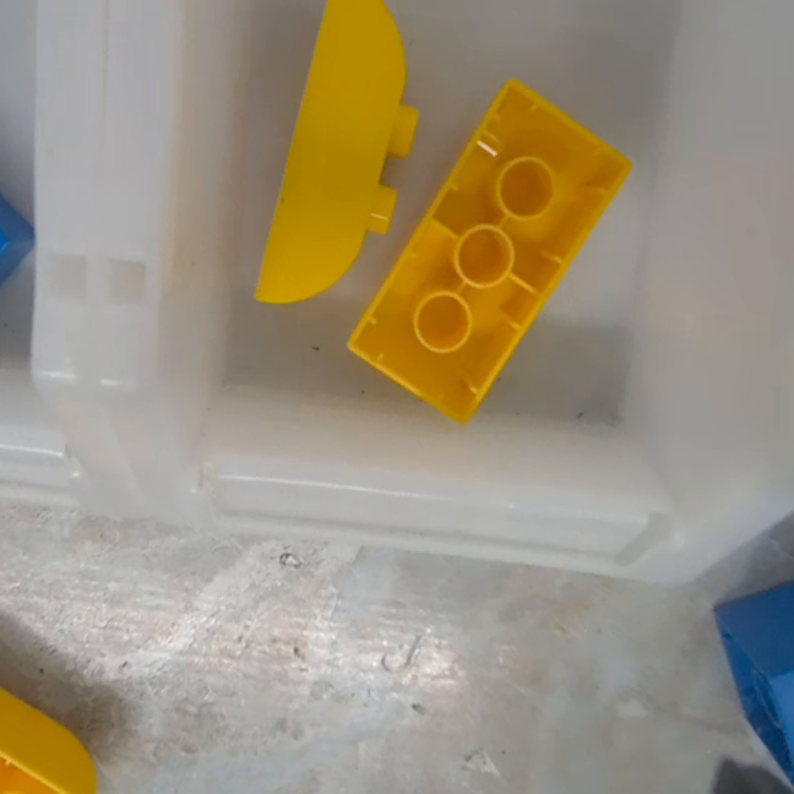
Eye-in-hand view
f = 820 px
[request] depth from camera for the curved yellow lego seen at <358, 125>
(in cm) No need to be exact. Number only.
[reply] 17
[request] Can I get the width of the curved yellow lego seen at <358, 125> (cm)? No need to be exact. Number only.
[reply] 2
